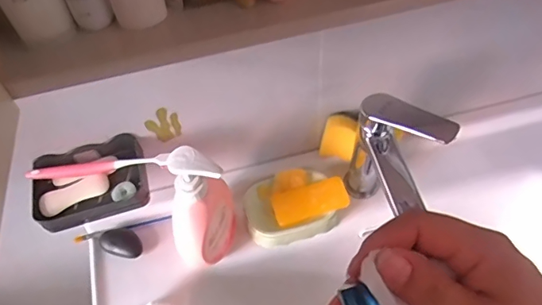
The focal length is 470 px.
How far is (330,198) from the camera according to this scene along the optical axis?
65.6 cm

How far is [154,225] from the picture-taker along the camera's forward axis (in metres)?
0.677

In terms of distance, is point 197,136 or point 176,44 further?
point 197,136

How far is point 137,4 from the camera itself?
14.91 inches

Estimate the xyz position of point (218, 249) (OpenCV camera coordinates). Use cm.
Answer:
(-6.8, 12.6, 61.0)

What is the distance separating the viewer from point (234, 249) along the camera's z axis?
67.1cm

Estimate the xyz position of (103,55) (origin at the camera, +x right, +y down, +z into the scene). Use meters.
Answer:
(-0.148, -0.085, 0.413)

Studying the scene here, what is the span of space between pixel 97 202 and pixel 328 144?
0.322 meters

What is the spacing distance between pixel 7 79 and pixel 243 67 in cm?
26.3

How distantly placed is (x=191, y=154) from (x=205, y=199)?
0.075 metres

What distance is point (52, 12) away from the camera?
0.371m

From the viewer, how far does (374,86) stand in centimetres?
66.4

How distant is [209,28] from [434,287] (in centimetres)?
29.6

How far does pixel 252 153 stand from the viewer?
0.672 m

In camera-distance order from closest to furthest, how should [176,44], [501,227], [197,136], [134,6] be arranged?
[134,6] → [176,44] → [197,136] → [501,227]

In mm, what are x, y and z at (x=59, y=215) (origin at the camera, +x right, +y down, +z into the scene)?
(-252, 75, 558)

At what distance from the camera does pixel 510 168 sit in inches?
28.13

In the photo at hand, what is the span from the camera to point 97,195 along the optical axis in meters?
0.570

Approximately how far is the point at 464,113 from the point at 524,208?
0.172 metres

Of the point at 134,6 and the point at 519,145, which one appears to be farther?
the point at 519,145

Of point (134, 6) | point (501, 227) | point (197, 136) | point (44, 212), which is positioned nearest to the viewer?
point (134, 6)

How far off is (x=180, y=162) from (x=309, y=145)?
0.256 m

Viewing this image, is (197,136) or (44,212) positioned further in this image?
(197,136)
